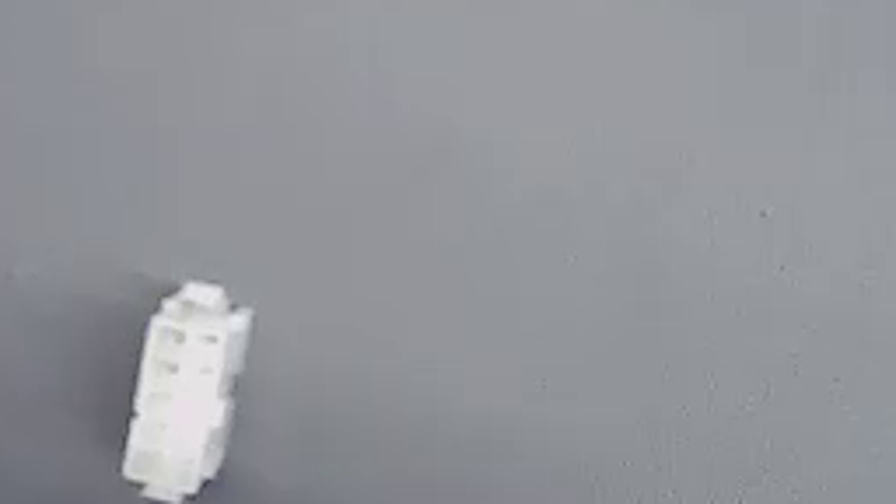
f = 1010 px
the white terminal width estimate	1.2 cm.
